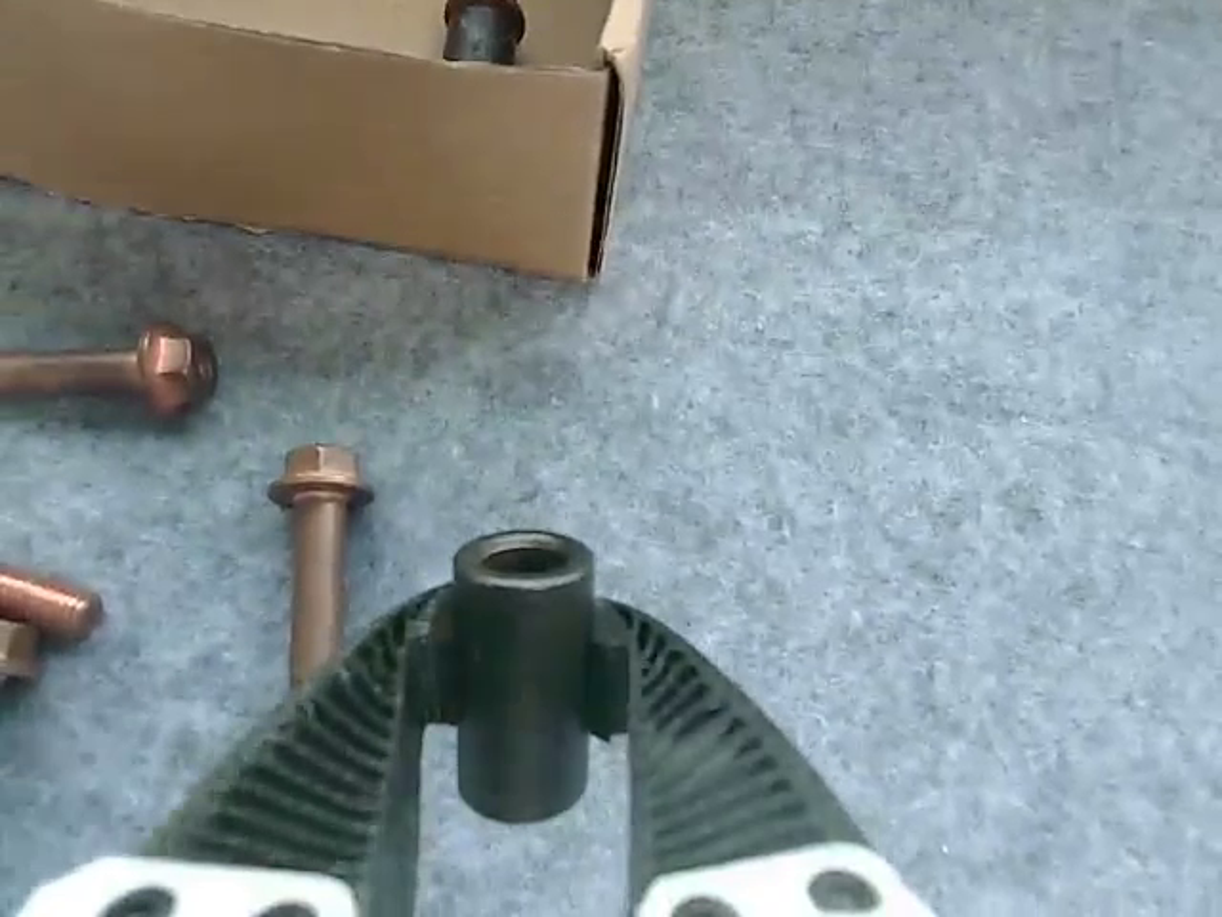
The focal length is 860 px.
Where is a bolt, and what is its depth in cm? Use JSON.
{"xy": [316, 554], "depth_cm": 16.8}
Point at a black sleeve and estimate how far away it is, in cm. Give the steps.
Position in the image: (520, 698)
Opposite edges: (504, 822), (517, 532)
Span in the image = √((517 - 504)² + (822 - 532)²) = 290 px
Actual span ≈ 3.9 cm
Distance = focal length · actual span / span in the image = 860 · 3.9 / 290 = 11.6 cm
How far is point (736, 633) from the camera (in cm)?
17.6
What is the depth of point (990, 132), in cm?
23.6
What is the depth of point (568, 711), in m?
0.116
